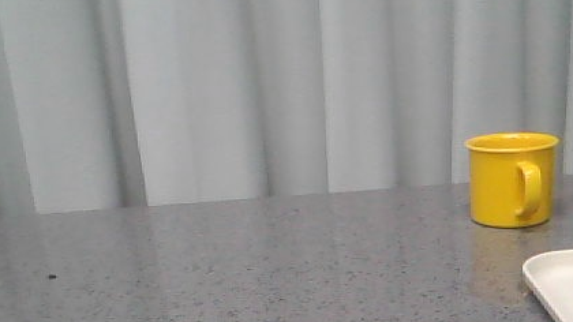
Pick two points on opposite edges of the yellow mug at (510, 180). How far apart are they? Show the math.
Actual span ≈ 6.6 cm
Opposite edges: (471, 180), (553, 180)
Span in the image = 553 - 471 = 82 px
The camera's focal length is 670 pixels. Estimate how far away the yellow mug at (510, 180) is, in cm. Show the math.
Depth = focal length × actual span / span in the image = 670 × 6.6 / 82 = 53.9 cm
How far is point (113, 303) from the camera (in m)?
0.461
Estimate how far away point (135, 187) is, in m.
0.733
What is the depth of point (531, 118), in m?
0.715
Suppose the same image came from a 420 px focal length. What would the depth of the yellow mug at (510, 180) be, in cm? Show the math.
Depth = focal length × actual span / span in the image = 420 × 6.6 / 82 = 33.8 cm
